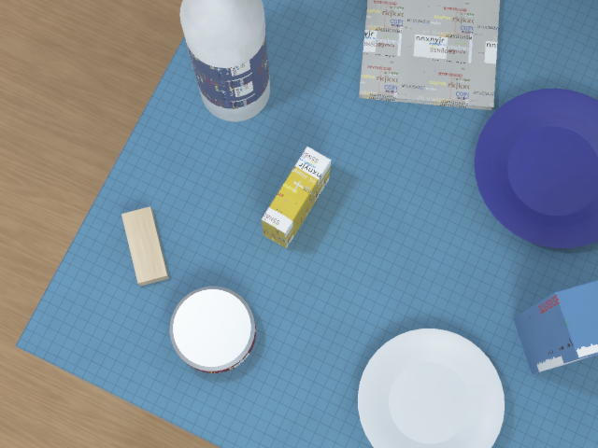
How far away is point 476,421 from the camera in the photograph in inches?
38.02

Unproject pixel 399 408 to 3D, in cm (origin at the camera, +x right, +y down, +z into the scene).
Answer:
(10.1, 18.5, 97.4)

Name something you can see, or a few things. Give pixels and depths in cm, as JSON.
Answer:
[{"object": "plate", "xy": [431, 393], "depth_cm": 97.7}]

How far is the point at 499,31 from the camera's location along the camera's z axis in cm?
107.2

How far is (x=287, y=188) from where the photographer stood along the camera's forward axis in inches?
37.55

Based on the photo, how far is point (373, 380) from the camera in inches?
38.15

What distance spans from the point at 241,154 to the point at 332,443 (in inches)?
12.48

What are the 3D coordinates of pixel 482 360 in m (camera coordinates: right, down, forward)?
(0.183, 0.137, 0.970)

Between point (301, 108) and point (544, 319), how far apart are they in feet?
1.141

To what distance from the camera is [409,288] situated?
39.59 inches

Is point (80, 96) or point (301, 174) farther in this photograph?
point (80, 96)

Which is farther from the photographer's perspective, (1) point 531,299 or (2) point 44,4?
(2) point 44,4

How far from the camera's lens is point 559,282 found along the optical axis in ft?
3.304

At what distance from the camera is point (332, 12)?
3.535 ft

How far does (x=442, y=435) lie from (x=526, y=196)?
265 mm

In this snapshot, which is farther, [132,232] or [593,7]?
[593,7]

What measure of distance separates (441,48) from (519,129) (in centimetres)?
12.3

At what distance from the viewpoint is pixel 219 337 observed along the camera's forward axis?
95.9 centimetres
